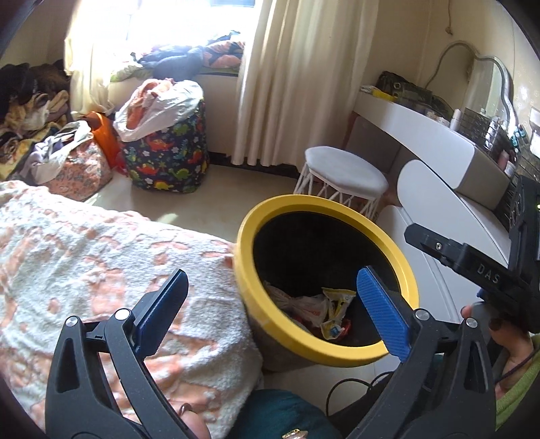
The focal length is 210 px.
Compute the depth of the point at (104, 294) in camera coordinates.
17.0 cm

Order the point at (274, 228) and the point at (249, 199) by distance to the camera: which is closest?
the point at (274, 228)

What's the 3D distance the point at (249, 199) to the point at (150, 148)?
62.7 cm

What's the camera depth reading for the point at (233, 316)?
22.5 cm

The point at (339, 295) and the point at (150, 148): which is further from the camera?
the point at (150, 148)

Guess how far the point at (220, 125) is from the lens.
120.8 cm

